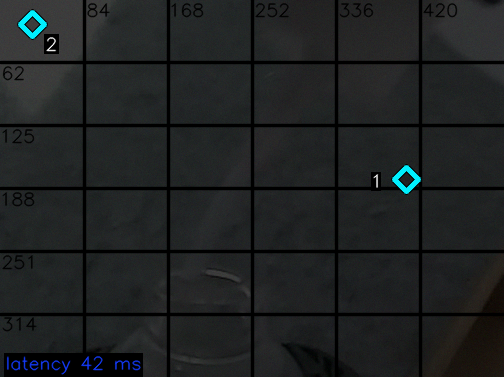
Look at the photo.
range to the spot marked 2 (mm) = 404
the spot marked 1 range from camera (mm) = 434
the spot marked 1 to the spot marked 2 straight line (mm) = 277
